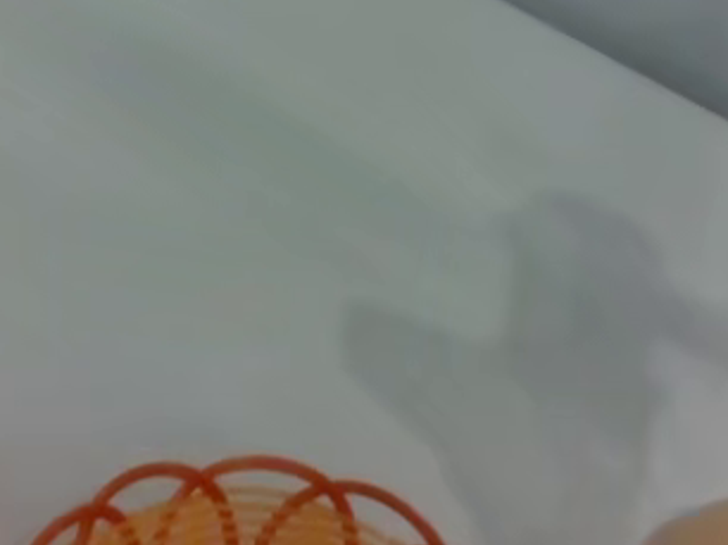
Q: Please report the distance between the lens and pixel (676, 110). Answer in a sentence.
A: The distance from the camera to pixel (676, 110) is 84.6 centimetres.
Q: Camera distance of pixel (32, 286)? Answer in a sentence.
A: From the lens, pixel (32, 286) is about 47.3 centimetres away.
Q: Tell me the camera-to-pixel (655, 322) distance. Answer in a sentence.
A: The estimated depth of pixel (655, 322) from the camera is 64.0 centimetres.
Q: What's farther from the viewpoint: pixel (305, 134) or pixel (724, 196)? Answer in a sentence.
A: Comparing pixel (305, 134) with pixel (724, 196), the object at greater depth is pixel (724, 196).
